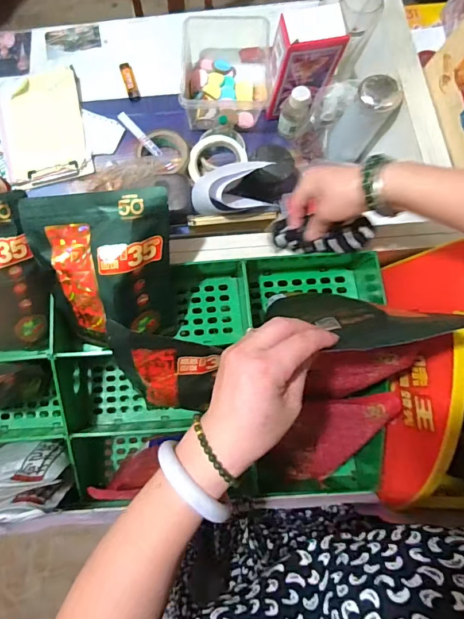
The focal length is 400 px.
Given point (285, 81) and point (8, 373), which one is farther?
point (285, 81)

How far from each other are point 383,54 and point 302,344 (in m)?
0.53

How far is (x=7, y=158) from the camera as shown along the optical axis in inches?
26.07

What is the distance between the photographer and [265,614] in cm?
28.6

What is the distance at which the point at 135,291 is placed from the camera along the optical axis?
1.530 ft

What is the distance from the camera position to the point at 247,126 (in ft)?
2.37

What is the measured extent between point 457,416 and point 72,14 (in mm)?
1949

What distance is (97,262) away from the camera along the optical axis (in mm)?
424

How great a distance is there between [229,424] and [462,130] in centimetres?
48.1

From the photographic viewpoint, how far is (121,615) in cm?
31.6

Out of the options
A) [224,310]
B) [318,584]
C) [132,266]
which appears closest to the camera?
[318,584]

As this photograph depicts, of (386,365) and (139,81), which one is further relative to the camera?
(139,81)

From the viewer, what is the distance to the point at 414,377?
549 millimetres

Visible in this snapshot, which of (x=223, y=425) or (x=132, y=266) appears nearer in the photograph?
(x=223, y=425)

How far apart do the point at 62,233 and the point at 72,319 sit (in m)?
0.14

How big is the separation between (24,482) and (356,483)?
1.549 ft

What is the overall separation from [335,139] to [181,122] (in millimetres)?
282

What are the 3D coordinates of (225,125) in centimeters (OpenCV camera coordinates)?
(-1.5, -33.3, 67.4)

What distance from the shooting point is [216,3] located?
1.48 m

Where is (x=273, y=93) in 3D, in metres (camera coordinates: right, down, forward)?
(0.067, -0.382, 0.664)

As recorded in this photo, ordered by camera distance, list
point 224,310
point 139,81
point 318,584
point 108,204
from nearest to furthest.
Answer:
point 318,584, point 108,204, point 224,310, point 139,81

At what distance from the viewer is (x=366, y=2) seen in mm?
614

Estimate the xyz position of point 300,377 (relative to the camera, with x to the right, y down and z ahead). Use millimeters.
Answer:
(49, 48, 352)
